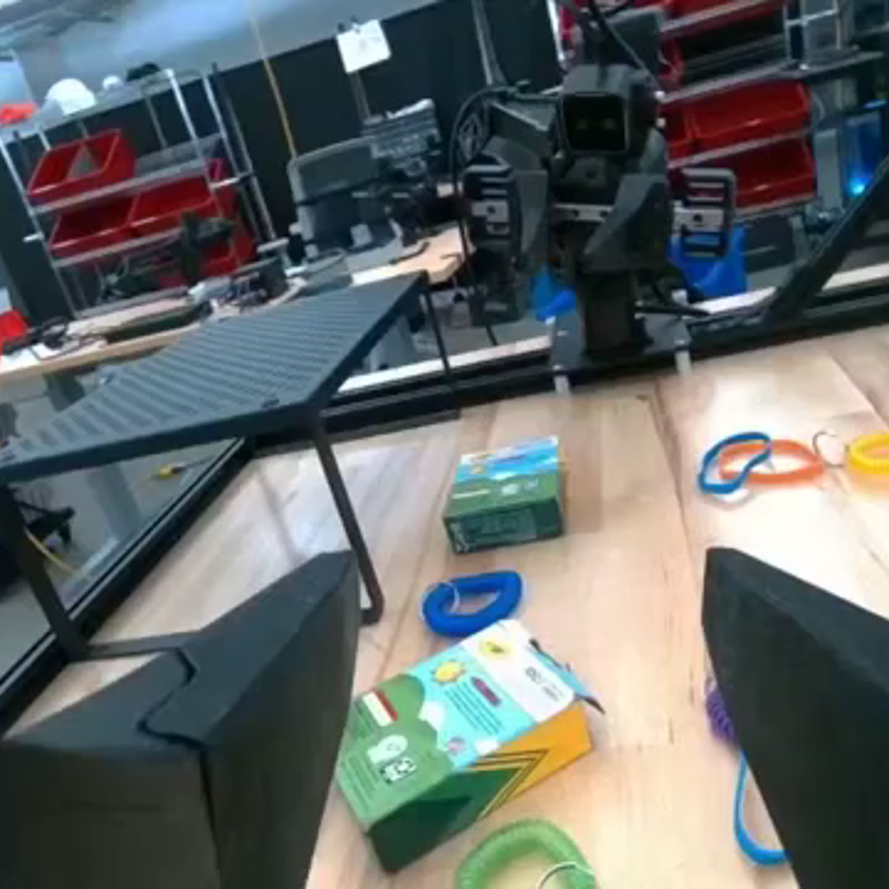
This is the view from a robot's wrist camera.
Question: Which way, and how far, should the hand shift sideways to be centered on the box located at <470, 727>?
Answer: 8 mm left

Question: Forward gap along the gripper's pointing direction between gripper tips and the box located at <470, 727>?
(A) 873 mm
(B) 500 mm
(C) 287 mm
(D) 164 mm
Answer: D

